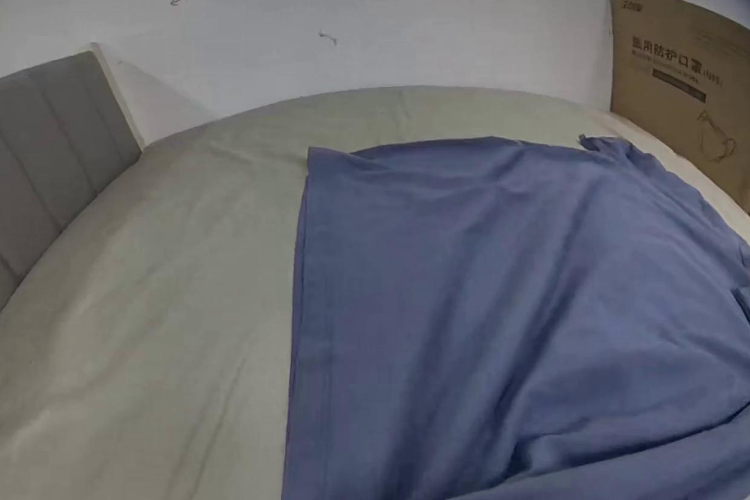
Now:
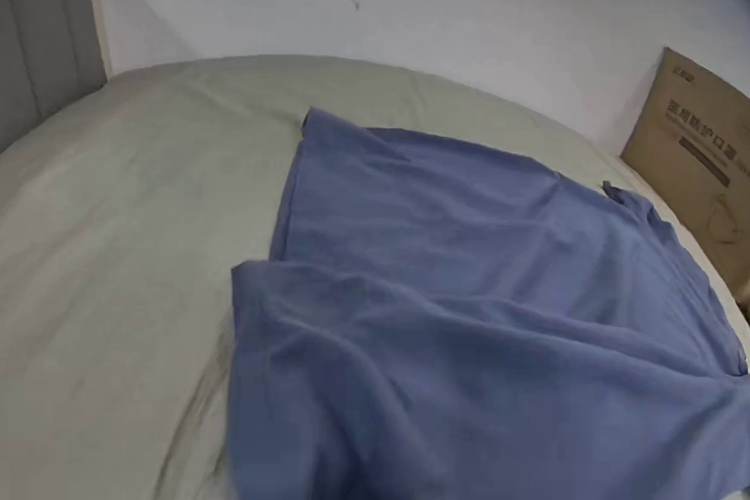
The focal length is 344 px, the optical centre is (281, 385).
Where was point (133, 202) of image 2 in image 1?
[197, 239]
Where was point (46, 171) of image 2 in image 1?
[120, 231]
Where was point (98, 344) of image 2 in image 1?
[193, 321]
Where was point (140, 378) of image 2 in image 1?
[223, 332]
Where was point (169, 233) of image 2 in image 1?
[227, 254]
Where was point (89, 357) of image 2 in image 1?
[188, 329]
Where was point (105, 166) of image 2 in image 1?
[167, 219]
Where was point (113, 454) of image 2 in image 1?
[211, 373]
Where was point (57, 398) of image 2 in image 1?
[170, 354]
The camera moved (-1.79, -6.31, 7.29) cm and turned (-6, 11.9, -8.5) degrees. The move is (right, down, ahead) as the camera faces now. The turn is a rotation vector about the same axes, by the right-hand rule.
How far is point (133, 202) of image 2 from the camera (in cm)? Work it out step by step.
In image 1: (197, 239)
Lens distortion: too large to triangulate
Depth by eye ≈ 19.8 cm
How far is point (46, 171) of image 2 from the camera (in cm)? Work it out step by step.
In image 1: (120, 231)
Lens distortion: too large to triangulate
Depth by eye ≈ 24.8 cm
